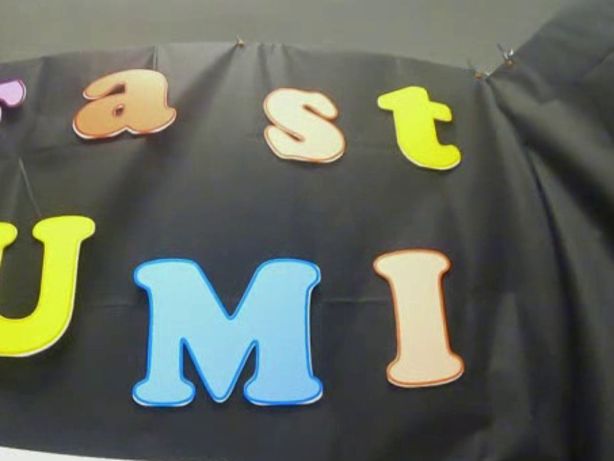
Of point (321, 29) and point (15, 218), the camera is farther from point (321, 29).
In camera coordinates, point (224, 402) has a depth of 25.8 in.
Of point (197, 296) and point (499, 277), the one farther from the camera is point (499, 277).
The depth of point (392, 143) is 37.7 in.
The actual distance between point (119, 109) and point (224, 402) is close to 28.3 in.
